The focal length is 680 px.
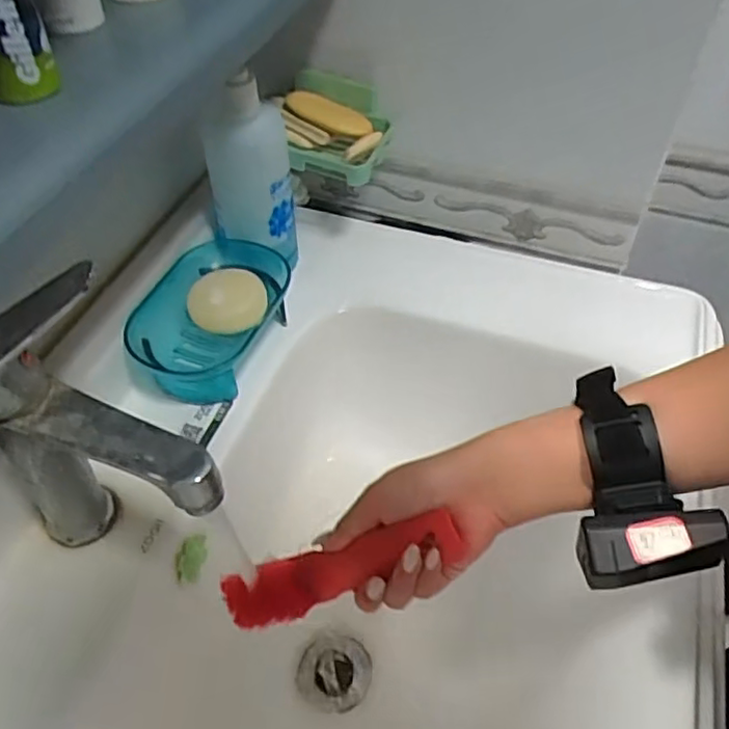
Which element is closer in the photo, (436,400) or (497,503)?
(497,503)

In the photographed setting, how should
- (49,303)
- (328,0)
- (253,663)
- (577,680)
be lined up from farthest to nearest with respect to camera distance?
(328,0) → (253,663) → (577,680) → (49,303)

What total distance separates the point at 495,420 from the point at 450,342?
9.5 cm

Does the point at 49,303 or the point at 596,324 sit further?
the point at 596,324

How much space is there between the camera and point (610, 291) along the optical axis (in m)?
0.646

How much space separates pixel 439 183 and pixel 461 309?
12.8 centimetres

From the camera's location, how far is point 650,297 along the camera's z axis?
0.634 metres

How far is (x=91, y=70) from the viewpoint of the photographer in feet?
1.371

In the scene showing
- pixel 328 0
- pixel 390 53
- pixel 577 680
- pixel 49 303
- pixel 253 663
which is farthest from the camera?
pixel 390 53

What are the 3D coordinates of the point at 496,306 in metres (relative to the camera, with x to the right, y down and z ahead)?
(0.131, -0.057, 0.672)

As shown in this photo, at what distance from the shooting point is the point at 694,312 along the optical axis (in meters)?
0.624

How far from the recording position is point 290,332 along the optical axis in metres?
0.618

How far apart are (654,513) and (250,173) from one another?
0.408 metres

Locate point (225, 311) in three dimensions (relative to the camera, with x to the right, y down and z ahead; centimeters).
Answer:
(-11.4, -4.4, 55.8)

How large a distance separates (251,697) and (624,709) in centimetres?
27.5

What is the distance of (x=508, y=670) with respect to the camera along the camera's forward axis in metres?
0.512

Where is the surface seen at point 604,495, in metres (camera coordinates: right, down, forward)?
(0.126, 0.069, 0.355)

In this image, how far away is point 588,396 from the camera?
1.206 ft

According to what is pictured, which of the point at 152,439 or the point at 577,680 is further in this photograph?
the point at 577,680

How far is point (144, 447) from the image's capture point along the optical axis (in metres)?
0.365

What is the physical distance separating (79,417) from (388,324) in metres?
0.305

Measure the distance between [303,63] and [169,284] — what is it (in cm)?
23.8

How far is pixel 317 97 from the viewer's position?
24.83 inches
